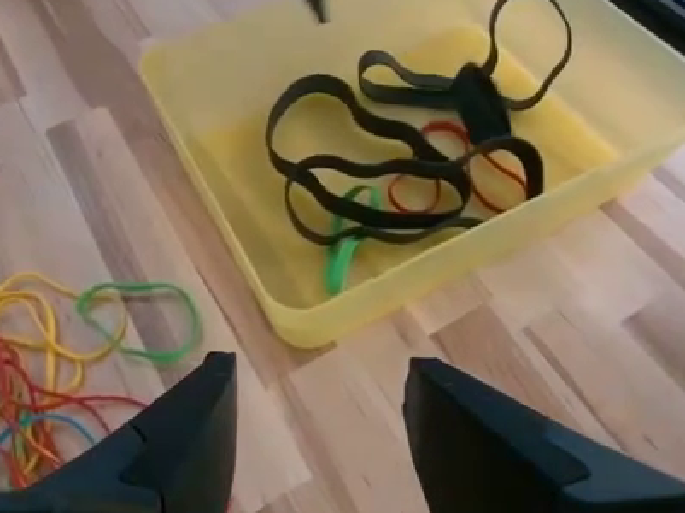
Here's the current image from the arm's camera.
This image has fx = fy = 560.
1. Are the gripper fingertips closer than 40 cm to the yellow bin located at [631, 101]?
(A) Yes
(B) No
(A) Yes
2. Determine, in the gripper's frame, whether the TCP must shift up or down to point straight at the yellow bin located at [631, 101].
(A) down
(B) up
(B) up
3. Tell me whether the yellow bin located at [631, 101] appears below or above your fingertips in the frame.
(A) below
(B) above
(B) above
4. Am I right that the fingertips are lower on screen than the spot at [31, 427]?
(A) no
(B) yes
(A) no
